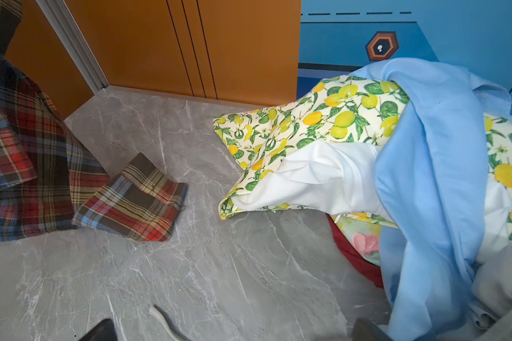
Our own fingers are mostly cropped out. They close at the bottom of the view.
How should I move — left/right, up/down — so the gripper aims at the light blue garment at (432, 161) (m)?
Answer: Just 0.210 m right and 0.003 m up.
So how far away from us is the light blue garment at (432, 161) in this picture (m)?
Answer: 0.249 m, roughly.
